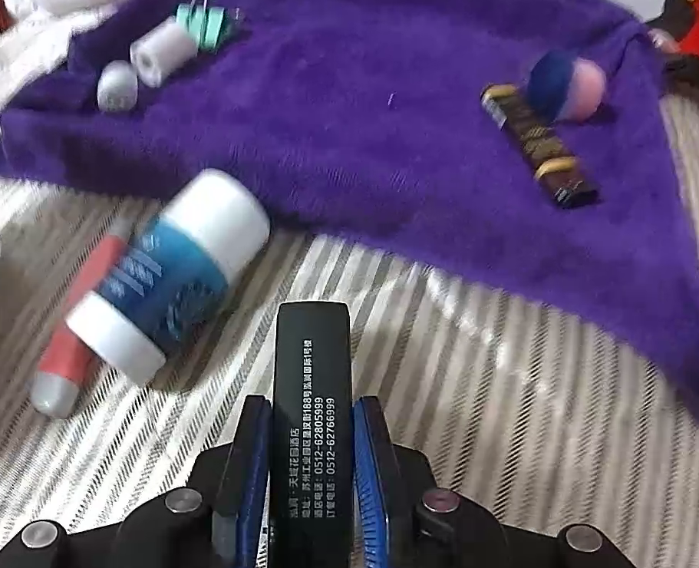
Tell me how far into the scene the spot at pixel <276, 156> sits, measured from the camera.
0.161 m

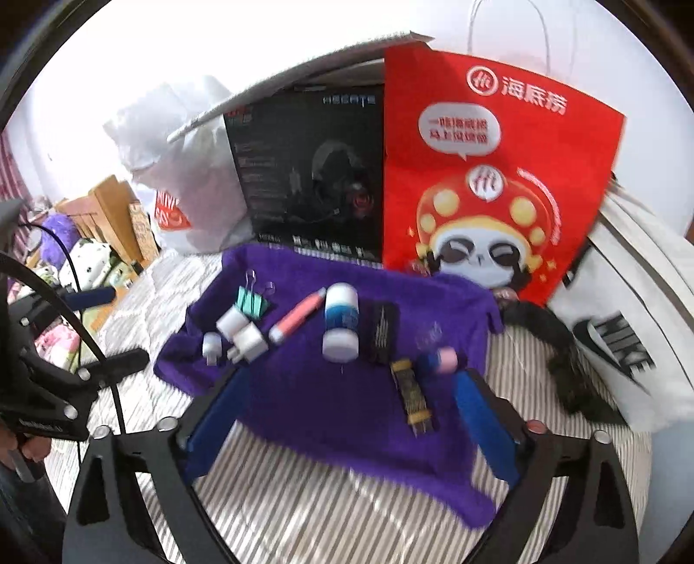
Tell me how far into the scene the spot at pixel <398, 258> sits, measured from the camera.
0.319 m

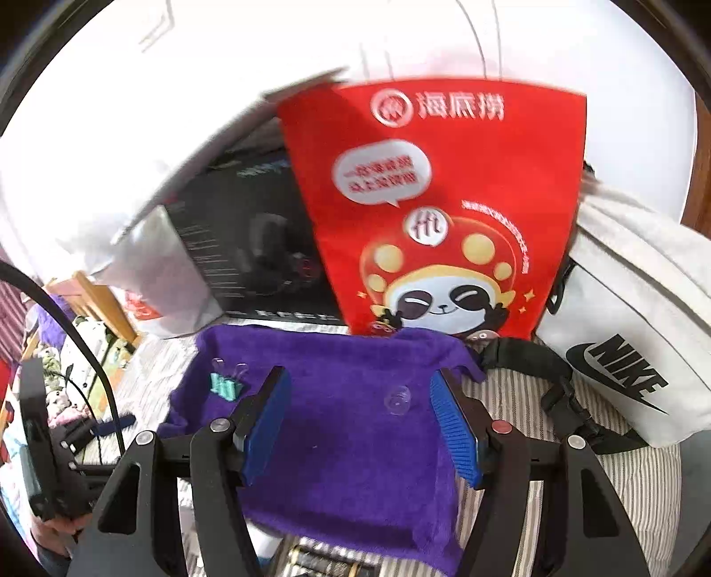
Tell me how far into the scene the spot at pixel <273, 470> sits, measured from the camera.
0.234 m

